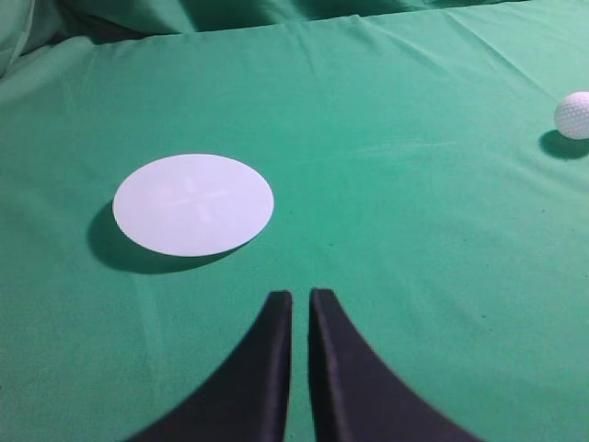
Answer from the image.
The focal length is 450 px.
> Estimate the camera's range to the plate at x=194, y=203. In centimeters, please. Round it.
34 centimeters
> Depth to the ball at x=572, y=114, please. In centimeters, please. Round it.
38 centimeters
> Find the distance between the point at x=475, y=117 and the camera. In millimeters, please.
436 millimeters
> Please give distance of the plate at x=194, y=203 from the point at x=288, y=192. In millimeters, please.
73 millimeters
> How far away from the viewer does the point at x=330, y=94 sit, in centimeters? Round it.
49 centimeters
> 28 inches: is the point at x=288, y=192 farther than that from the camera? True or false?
false
